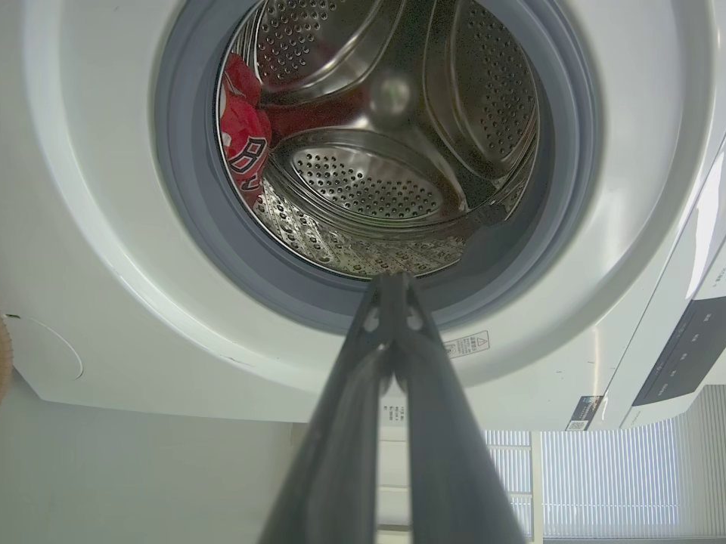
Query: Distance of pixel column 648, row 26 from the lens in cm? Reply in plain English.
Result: It's 21.5 centimetres away.
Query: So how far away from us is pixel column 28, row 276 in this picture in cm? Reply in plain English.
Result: 38.9 centimetres.
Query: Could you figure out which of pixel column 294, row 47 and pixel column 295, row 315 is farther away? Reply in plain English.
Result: Pixel column 294, row 47, I'd say.
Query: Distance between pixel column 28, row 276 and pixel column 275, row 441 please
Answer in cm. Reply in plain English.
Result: About 120.0 centimetres, straight-line.
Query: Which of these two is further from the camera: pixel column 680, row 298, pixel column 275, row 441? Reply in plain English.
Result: I think pixel column 275, row 441.
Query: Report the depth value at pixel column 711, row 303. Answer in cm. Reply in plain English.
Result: Estimated at 31.4 centimetres.
